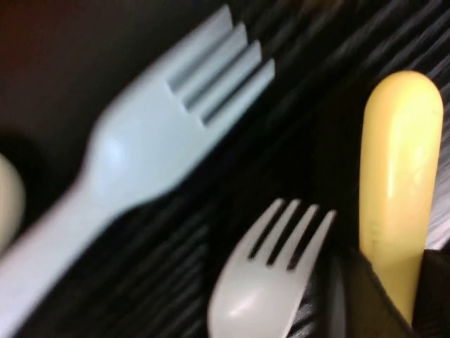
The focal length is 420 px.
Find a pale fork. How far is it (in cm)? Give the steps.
Pixel: (264, 289)
Edge pixels: (230, 257), (306, 287)
Apparent span = sqrt((306 - 230)^2 + (287 - 257)^2) = 82 px
True span: about 2.5 cm
Depth = focal length * true span / apparent span = 420 * 2.5 / 82 = 12.8 cm
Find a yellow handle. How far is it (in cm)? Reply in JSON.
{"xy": [399, 169], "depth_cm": 10.4}
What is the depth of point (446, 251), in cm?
13.8
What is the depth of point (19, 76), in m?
0.135
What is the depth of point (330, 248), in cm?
13.9
